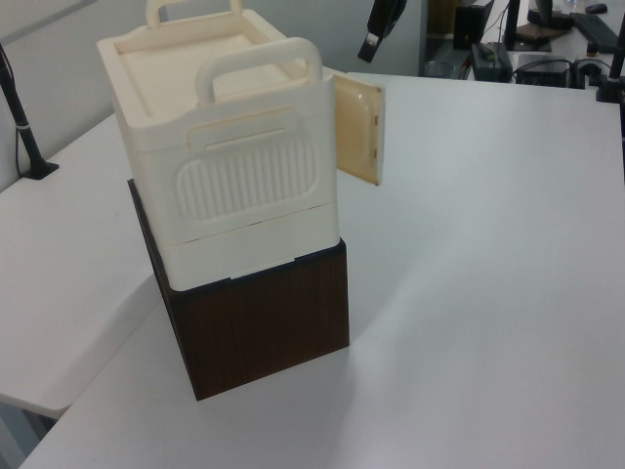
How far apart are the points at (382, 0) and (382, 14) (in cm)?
2.0
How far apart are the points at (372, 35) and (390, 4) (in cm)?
6.9
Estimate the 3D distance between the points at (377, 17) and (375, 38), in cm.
4.2
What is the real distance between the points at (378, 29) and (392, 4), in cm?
4.8
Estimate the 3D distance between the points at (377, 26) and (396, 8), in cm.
3.8
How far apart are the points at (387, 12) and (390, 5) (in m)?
0.012
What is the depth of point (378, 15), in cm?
82.7
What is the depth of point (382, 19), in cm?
82.8
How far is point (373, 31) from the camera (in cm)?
85.9
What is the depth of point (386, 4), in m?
0.808
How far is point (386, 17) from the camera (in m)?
0.823
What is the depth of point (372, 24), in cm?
84.7
